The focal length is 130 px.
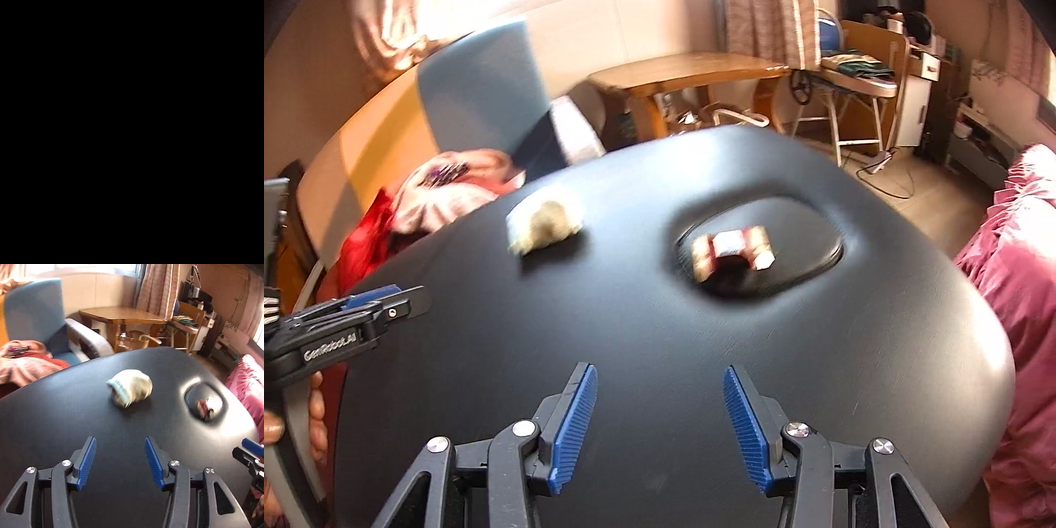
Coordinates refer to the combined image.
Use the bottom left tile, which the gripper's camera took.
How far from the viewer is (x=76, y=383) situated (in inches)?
10.19

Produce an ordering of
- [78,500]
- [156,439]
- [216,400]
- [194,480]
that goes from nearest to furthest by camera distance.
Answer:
[194,480]
[78,500]
[156,439]
[216,400]

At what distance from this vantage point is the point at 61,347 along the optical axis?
65.8 cm

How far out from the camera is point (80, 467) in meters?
0.07

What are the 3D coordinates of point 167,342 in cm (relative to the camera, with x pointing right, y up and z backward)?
(49.1, 73.4, -155.3)

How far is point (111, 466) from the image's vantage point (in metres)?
0.16

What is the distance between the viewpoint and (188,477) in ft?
0.20

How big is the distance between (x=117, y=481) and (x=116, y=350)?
76.4 cm

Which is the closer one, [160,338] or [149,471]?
[149,471]

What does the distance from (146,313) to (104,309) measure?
35.6cm

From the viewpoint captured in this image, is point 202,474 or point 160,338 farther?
point 160,338

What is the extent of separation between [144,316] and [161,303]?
567mm

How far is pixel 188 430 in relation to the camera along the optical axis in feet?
0.75

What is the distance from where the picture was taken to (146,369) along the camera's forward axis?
1.106 ft

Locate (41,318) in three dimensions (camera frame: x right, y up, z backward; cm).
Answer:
(-49.8, 46.4, -47.0)

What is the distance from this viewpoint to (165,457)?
3.28 inches

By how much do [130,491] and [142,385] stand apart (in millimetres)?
184

